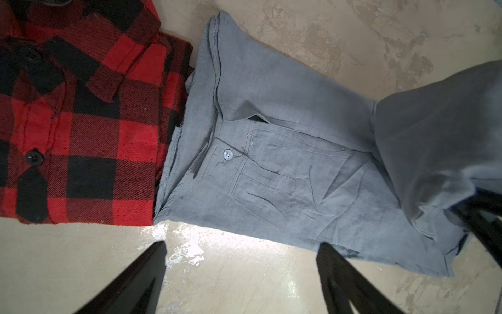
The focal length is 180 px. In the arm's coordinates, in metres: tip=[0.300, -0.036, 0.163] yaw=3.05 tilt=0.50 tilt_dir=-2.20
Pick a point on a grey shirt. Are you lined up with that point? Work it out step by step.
Grey shirt: pixel (285, 168)
Where the gripper would land: (211, 191)
Offset right in the image ≈ 0.113 m
Offset up in the image ≈ 0.020 m
Image right, in the arm's axes = (cos(yaw), sin(yaw)) = (cos(3.05), sin(3.05)) = (-0.996, 0.091)
Image up, in the arm's axes = (-sin(yaw), cos(yaw)) = (-0.091, -0.996)
Move = offset right * image right + offset up * image up = 0.113 * (-0.996, 0.091) + 0.020 * (-0.091, -0.996) = (-0.114, -0.010) m
Goal = tip + move = (0.300, -0.036) + (-0.114, -0.010) = (0.186, -0.046) m
Length of the move = sqrt((-0.114)^2 + (-0.010)^2) = 0.114 m
Lined up (within 0.02 m)? 0.114 >= 0.02, so no
